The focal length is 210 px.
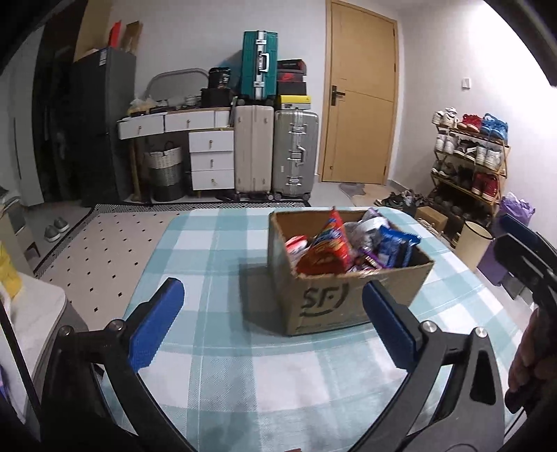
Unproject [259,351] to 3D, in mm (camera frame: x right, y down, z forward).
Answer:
(-16, 161, 222)

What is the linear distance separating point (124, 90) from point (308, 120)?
5.383ft

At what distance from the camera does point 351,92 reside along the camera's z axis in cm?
183.4

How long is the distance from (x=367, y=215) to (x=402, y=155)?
2296 millimetres

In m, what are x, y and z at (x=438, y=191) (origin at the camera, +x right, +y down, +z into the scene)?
(1.407, -0.228, 1.414)

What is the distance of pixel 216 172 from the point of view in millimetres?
1609

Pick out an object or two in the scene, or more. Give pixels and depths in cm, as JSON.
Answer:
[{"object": "checked tablecloth", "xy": [216, 243], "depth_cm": 42.2}]

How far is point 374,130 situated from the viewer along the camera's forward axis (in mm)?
2050

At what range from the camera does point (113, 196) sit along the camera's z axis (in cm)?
148.8

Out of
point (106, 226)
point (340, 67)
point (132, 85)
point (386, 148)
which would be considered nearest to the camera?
point (106, 226)

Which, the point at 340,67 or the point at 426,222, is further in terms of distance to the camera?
the point at 340,67

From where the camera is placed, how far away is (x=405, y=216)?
0.577 metres

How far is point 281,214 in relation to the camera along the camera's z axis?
0.327 m

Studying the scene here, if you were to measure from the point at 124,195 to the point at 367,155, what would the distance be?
251.4cm

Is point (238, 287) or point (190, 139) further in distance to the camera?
point (190, 139)

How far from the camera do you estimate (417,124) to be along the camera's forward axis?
174.9 centimetres

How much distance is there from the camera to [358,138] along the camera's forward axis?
6.831 ft

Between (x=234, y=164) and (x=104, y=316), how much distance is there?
1.346 meters
